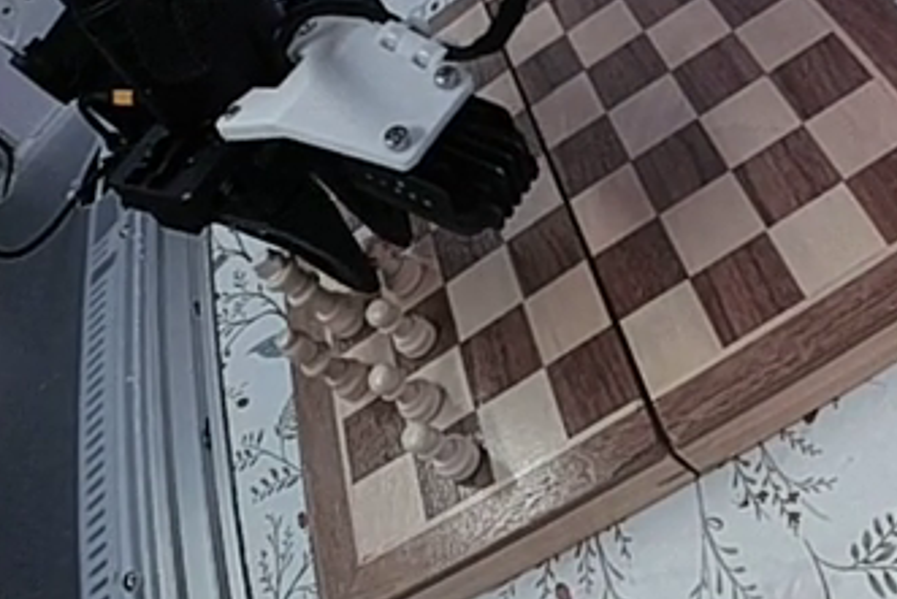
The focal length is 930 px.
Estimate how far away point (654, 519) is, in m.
0.291
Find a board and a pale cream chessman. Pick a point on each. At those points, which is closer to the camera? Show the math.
Board: pixel (781, 196), depth ≈ 29.8 cm
Pale cream chessman: pixel (410, 332), depth ≈ 34.3 cm
Compare the depths: 29.8 < 34.3
Answer: board
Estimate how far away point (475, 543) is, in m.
0.291
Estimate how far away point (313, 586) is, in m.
0.351
